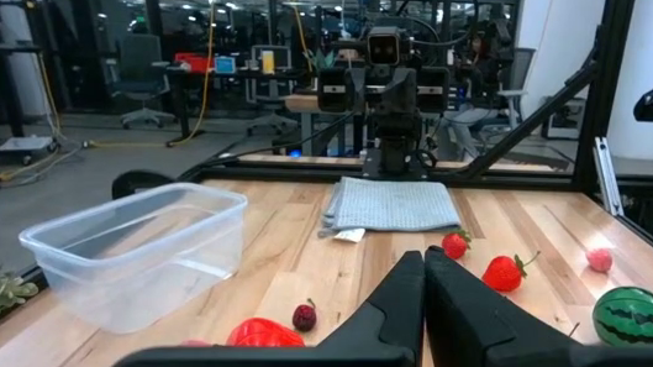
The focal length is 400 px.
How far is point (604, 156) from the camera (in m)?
0.740
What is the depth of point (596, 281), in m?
0.479
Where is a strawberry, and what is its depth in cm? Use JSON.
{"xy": [505, 273], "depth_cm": 43.2}
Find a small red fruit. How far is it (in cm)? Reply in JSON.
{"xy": [304, 316], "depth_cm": 37.2}
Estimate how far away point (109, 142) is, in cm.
420.2
